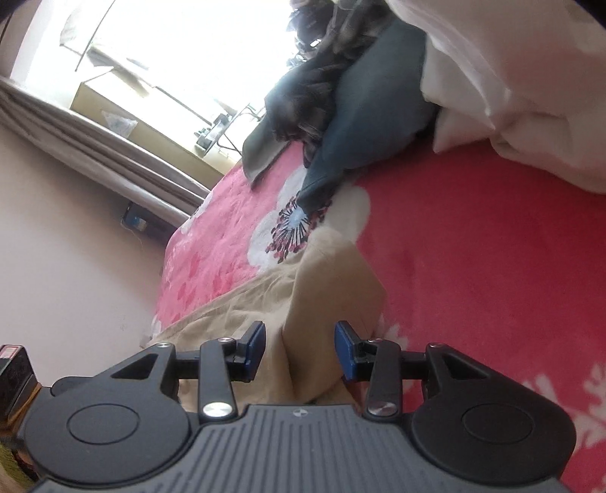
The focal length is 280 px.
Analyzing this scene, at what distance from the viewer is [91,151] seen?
4.559 ft

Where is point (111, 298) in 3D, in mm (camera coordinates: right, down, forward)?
(-1085, 212, 1352)

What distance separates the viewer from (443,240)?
202 mm

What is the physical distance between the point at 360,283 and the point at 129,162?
6.229 ft

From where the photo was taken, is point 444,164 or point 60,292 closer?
point 444,164

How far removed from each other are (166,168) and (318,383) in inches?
75.33

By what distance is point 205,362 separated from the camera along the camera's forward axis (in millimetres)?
79

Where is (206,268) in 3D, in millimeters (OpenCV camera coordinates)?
(-206, 16, 593)

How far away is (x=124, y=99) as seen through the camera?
1699 mm

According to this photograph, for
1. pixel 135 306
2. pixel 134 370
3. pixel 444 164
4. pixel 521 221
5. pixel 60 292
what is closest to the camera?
pixel 134 370

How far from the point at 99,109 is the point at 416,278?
2.425 meters

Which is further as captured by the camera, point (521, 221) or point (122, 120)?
point (122, 120)

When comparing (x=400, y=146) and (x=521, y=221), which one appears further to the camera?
(x=400, y=146)

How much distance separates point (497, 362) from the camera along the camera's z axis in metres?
0.131

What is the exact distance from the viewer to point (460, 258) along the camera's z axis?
18.3 cm

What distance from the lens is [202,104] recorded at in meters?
2.289

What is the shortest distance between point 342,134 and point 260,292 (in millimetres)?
221

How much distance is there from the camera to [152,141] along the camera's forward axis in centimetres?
179.4

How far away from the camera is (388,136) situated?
25.1cm

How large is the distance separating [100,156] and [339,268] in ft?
6.454

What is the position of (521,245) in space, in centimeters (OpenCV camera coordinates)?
(14.6, -1.0, 14.8)

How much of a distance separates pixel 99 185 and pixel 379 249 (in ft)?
7.011

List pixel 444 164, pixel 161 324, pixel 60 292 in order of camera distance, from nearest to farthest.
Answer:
pixel 444 164, pixel 161 324, pixel 60 292
